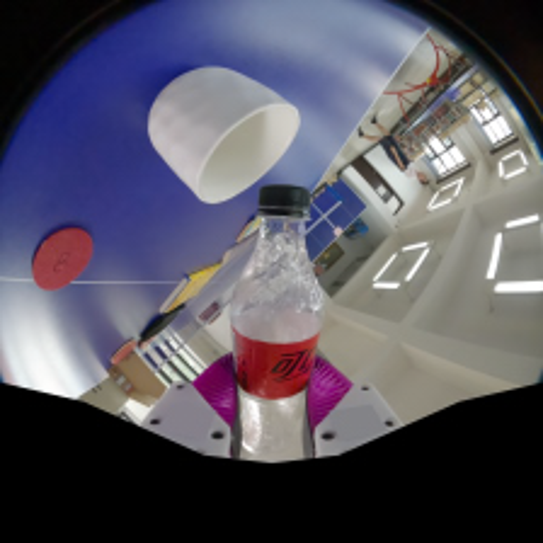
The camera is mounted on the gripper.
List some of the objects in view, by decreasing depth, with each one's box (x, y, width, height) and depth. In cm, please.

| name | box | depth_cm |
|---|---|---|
| yellow object | [167, 264, 54, 49] | 74.7 |
| red round coaster | [112, 339, 26, 25] | 61.8 |
| white cup | [148, 68, 153, 136] | 9.6 |

